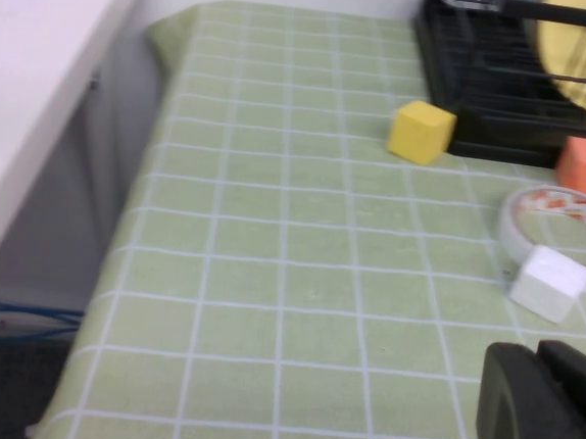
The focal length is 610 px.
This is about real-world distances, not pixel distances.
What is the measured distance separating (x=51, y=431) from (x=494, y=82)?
508 millimetres

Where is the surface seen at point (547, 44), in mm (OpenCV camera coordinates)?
(235, -162, 578)

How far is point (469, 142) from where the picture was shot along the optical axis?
53.4 centimetres

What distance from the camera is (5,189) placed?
0.396 meters

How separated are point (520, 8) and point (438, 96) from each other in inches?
5.00

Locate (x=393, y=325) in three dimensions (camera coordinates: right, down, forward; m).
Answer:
(0.062, 0.065, 0.380)

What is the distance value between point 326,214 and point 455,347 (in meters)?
0.140

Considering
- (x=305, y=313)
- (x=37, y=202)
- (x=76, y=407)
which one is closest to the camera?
(x=76, y=407)

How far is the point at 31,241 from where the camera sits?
1.028m

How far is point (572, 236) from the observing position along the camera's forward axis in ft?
1.540

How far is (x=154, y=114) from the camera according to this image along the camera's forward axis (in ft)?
2.831

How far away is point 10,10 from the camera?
58.0 cm

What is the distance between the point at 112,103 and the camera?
2.764 feet

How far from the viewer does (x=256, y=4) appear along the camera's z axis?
0.763 meters

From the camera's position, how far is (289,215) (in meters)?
0.453

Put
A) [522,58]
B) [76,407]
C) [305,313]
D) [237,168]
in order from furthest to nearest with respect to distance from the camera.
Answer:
[522,58] > [237,168] > [305,313] > [76,407]

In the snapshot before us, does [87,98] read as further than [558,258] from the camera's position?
Yes

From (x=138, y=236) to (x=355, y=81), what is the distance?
31.4 cm

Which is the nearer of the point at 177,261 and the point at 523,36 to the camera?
the point at 177,261

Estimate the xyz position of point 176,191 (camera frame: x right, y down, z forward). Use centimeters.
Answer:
(-8.8, -2.1, 46.2)

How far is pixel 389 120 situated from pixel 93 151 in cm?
46.9

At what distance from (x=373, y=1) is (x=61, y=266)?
678 mm

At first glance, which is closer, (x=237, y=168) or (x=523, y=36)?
(x=237, y=168)
